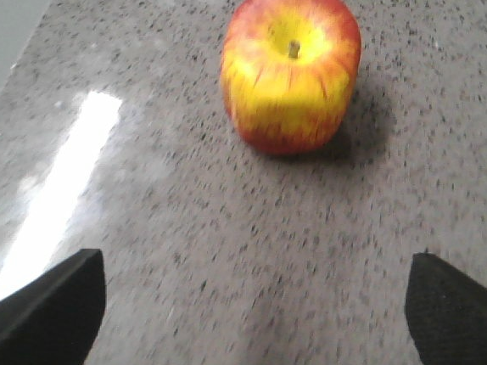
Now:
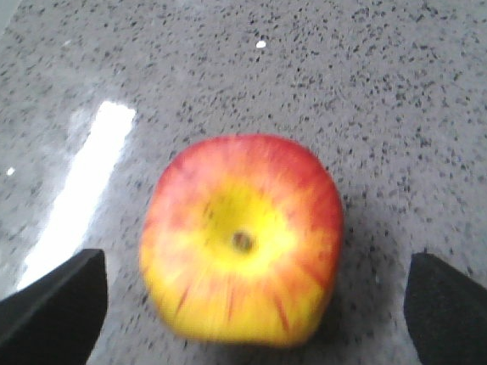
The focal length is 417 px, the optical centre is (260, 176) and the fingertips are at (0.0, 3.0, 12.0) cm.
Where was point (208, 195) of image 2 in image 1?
[271, 18]
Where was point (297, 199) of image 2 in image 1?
[332, 21]
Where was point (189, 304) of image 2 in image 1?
[262, 79]
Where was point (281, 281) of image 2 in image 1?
[322, 67]
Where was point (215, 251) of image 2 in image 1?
[276, 53]
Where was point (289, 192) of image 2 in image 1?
[326, 16]
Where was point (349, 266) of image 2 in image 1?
[356, 116]
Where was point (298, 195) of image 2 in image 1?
[332, 18]
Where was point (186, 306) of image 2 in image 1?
[260, 81]
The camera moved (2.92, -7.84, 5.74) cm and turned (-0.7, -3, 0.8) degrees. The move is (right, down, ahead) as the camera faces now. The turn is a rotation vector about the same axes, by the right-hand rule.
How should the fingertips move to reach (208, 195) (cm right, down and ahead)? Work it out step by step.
Match in image 1: (271, 18)
Lens distortion: small
Corrected for the turn = (271, 18) rotated by (0.7, 3, -0.8) degrees = (291, 11)
Disparity in y = 11 − 195 = -184 px
Pixels from centre = 11 − 176 = -165 px
Depth = (focal length × move down − pixels from centre × move ahead) ÷ disparity = (417 × (-7.84) − (-165) × 5.74) ÷ (-184) = (-3269.28 − (-947.1)) ÷ (-184) = -2322.18 ÷ (-184) = 12.6 cm
Right of the camera = (x − centre x) × depth ÷ focal length = (208 − 260) × 12.6 ÷ 417 = -1.6 cm
Down from the camera = (y − centre y) × depth ÷ focal length = (195 − 176) × 12.6 ÷ 417 = 0.6 cm
From the fingertips = (right, down, depth) − fingertips = (-1.6, 0.6, 12.6) − (0.0, 3.0, 12.0) = (-1.6, -2.4, 0.6) cm
Would closing now pinch that exact spot? no
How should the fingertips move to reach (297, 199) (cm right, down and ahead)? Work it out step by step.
Match in image 1: (332, 21)
Lens distortion: small
Corrected for the turn = (332, 21) rotated by (0.7, 3, -0.8) degrees = (353, 12)
Disparity in y = 12 − 199 = -187 px
Pixels from centre = 12 − 176 = -164 px
Depth = (focal length × move down − pixels from centre × move ahead) ÷ disparity = (417 × (-7.84) − (-164) × 5.74) ÷ (-187) = (-3269.28 − (-941.36)) ÷ (-187) = -2327.92 ÷ (-187) = 12.4 cm
Right of the camera = (x − centre x) × depth ÷ focal length = (297 − 260) × 12.4 ÷ 417 = 1.1 cm
Down from the camera = (y − centre y) × depth ÷ focal length = (199 − 176) × 12.4 ÷ 417 = 0.7 cm
From the fingertips = (right, down, depth) − fingertips = (1.1, 0.7, 12.4) − (0.0, 3.0, 12.0) = (1.1, -2.3, 0.4) cm
Would closing now pinch that exact spot? no
